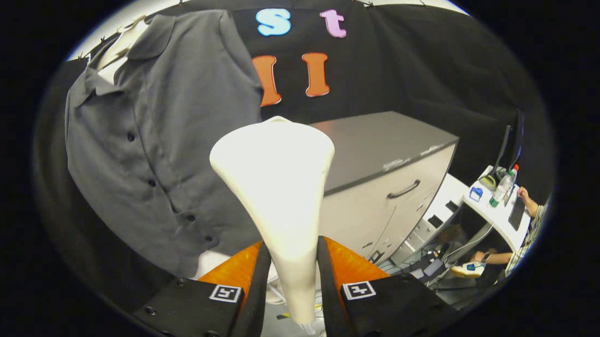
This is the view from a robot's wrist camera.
<question>Next, the distance between the surface at [151, 137] and the surface at [247, 119]. (Unit: centimetres) Just the number.</question>
<answer>17.8</answer>
<question>Between the surface at [302, 254] and the surface at [336, 253], how far is it? (Unit: centimetres) Just the number.</question>
<answer>2.6</answer>
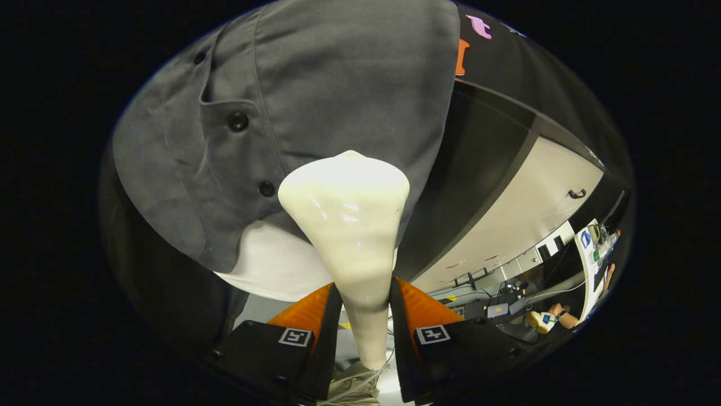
<question>Next, the distance between the surface at [504, 235] and the surface at [477, 282]. (Unit: centimetres) Just the number.</question>
<answer>108.1</answer>
<question>Between the surface at [421, 76] and the surface at [361, 302], how far is it? (Unit: centimetres) Just the number.</question>
<answer>20.4</answer>
